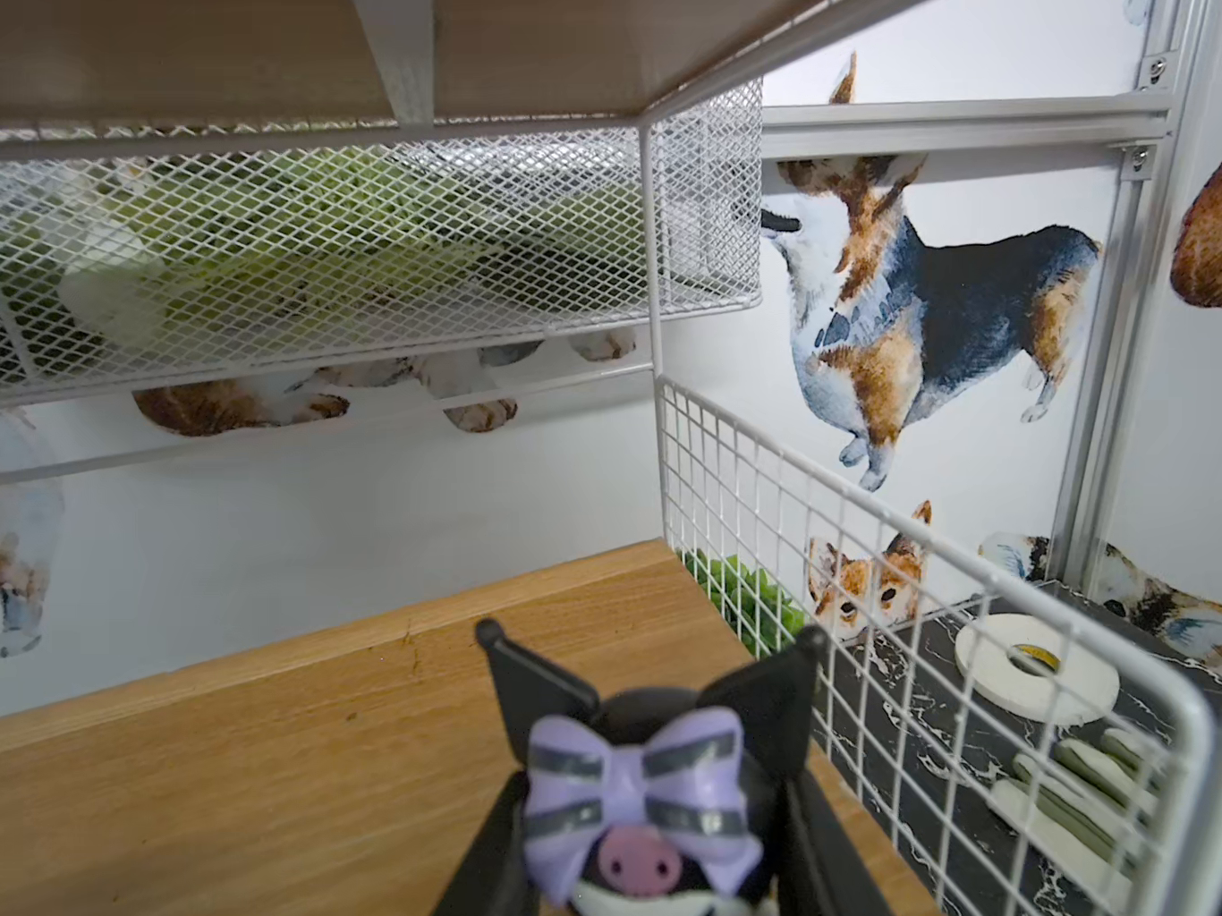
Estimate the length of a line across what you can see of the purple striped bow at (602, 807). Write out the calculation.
Actual size ~ 2.7 cm
Edge pixels: (524, 812), (744, 799)
Apparent size = sqrt((744 - 524)**2 + (812 - 799)**2) = 220 px
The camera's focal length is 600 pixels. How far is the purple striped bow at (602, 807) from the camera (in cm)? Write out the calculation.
Distance from the camera = focal length * actual size / apparent size = 600 * 2.7 / 220 = 7.4 cm
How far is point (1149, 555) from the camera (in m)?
0.597
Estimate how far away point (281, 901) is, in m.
0.129
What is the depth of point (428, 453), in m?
0.420
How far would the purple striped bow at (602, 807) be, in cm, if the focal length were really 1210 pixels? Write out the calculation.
Distance from the camera = focal length * actual size / apparent size = 1210 * 2.7 / 220 = 14.8 cm
